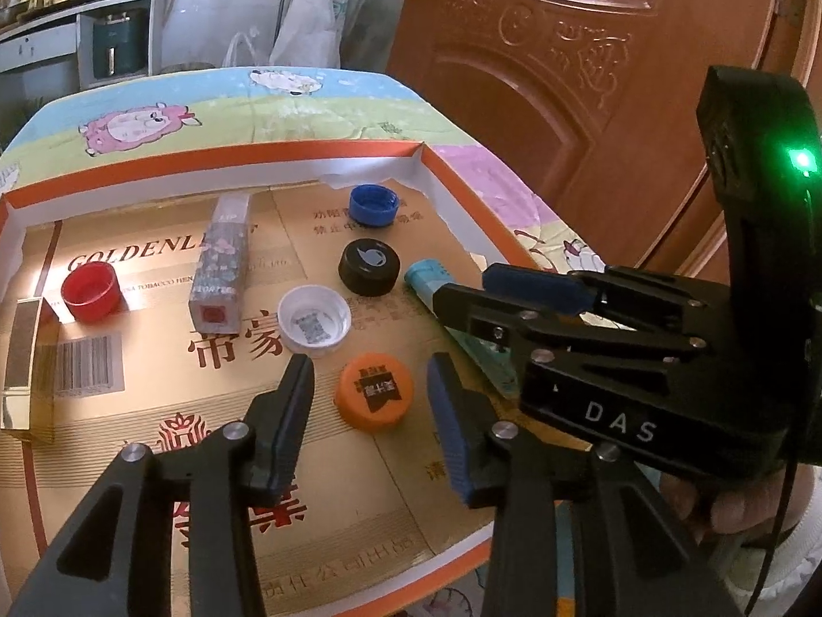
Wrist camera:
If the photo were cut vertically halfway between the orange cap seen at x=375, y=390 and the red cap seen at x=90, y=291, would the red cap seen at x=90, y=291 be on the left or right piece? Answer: left
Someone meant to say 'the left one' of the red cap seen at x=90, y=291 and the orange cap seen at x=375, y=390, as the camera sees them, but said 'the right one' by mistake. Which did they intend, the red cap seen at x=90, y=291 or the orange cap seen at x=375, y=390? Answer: the red cap
